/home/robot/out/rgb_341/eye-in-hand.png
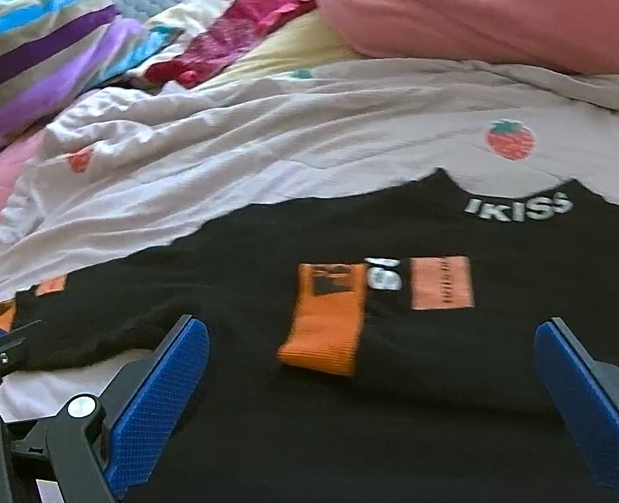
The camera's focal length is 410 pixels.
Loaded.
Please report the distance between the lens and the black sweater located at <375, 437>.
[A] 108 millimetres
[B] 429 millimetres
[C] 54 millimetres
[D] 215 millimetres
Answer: [D]
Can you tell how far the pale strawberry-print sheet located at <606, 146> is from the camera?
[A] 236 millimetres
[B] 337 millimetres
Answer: [B]
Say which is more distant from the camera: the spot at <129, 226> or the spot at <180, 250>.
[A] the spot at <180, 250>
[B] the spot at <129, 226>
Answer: [B]
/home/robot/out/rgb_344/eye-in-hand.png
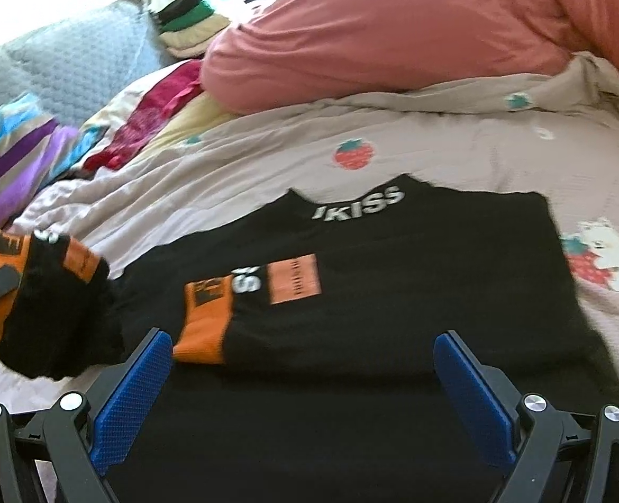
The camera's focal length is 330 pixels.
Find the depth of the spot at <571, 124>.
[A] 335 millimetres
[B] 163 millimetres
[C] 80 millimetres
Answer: [A]
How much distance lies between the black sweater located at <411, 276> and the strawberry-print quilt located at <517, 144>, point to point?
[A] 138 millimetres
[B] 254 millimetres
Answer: [B]
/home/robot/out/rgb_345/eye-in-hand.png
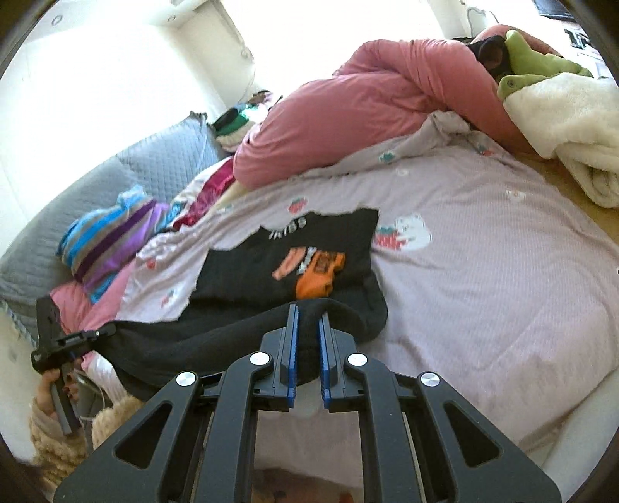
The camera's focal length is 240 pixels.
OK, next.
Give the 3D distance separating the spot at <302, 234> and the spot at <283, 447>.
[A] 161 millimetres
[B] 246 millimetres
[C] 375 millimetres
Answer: [C]
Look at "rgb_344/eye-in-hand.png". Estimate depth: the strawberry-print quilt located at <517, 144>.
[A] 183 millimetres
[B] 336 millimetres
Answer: [B]
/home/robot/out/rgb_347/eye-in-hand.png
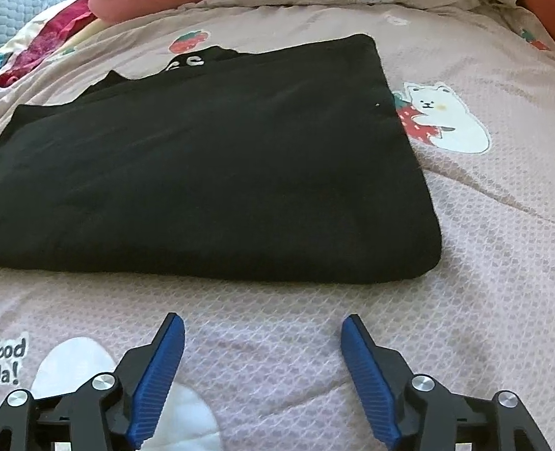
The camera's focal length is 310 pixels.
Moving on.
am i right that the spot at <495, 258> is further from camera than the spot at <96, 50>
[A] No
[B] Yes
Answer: [A]
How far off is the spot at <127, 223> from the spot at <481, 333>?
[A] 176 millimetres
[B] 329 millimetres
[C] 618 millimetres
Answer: [A]
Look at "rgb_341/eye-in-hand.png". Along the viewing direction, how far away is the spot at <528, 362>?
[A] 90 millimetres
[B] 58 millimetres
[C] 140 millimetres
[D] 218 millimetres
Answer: [D]
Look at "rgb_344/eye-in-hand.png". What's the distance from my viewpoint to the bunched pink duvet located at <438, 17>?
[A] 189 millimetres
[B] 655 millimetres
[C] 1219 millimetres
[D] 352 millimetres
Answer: [D]
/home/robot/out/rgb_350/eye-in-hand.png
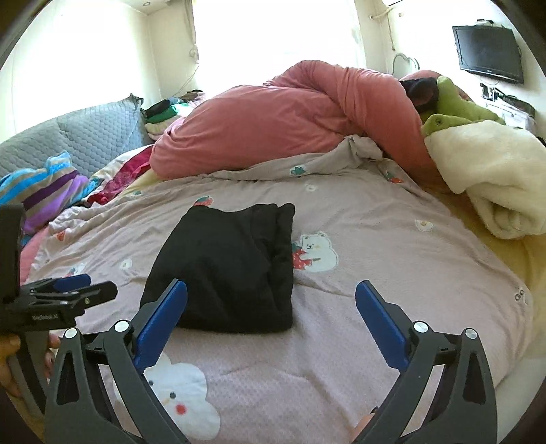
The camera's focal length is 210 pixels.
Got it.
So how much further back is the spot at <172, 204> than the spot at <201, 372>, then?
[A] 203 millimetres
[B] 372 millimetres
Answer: [B]
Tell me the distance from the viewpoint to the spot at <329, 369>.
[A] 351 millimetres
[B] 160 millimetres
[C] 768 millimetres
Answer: [B]
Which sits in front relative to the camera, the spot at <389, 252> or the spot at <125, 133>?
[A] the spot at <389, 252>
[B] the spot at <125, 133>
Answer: [A]
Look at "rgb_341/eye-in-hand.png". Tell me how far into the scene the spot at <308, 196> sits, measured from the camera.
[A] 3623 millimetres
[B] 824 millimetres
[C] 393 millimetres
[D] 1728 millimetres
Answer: [C]
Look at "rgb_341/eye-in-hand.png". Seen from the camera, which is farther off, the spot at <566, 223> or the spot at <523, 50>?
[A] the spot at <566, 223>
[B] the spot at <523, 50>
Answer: [B]
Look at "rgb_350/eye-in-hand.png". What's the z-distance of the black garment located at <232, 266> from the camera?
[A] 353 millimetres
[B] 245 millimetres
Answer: [B]
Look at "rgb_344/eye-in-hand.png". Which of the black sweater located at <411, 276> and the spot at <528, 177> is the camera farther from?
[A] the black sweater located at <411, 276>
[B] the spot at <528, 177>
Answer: [B]
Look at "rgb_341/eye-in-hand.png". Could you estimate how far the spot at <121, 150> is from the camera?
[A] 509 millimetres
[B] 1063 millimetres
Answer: [A]
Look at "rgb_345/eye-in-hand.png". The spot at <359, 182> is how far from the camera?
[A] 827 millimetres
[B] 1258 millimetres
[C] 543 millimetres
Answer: [C]
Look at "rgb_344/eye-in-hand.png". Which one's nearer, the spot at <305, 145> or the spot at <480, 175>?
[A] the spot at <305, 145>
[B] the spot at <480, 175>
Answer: [B]
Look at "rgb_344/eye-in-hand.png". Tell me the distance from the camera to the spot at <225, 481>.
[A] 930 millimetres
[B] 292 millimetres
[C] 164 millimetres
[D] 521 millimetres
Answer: [C]
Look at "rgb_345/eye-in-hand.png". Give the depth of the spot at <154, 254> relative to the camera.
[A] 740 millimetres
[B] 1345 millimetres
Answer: [A]
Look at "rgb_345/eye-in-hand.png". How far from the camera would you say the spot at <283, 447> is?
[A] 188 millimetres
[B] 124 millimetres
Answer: [A]
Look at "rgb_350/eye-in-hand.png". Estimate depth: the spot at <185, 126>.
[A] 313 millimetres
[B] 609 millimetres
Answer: [B]
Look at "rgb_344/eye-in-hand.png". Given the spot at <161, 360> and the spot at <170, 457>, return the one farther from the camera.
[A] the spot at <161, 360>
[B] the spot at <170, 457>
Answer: [B]
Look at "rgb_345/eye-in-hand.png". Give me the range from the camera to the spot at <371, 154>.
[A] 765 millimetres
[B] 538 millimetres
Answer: [B]
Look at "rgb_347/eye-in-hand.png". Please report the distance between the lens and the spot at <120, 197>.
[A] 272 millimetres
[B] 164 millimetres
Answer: [B]
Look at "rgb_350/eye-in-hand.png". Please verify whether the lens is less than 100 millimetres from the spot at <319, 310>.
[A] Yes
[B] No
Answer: [B]
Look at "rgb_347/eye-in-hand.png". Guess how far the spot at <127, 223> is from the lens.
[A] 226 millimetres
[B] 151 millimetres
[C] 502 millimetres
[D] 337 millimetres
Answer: [B]
